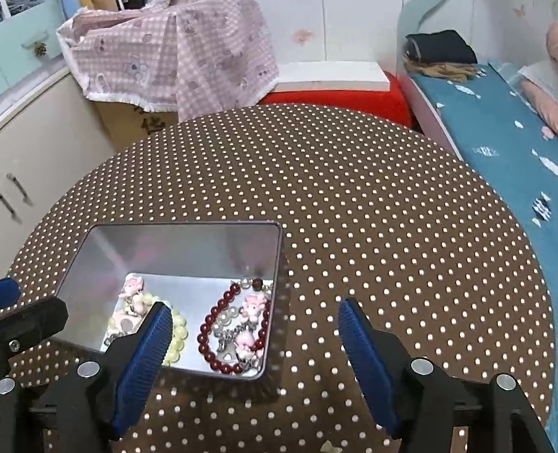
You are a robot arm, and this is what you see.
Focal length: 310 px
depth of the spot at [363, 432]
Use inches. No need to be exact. The depth of the spot at [363, 432] is 6 in.
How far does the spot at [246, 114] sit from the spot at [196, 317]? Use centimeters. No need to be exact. A straight line from the spot at [196, 317] to the spot at [246, 114] would be 31 cm long.
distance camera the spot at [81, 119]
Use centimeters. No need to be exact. In camera coordinates, the spot at [81, 119] has a depth of 89 cm.
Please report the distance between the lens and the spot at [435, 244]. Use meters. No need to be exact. Along the camera's viewing axis, the spot at [435, 244] is 0.24 m out.
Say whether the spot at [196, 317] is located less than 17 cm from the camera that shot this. nope
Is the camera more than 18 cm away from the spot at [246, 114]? yep
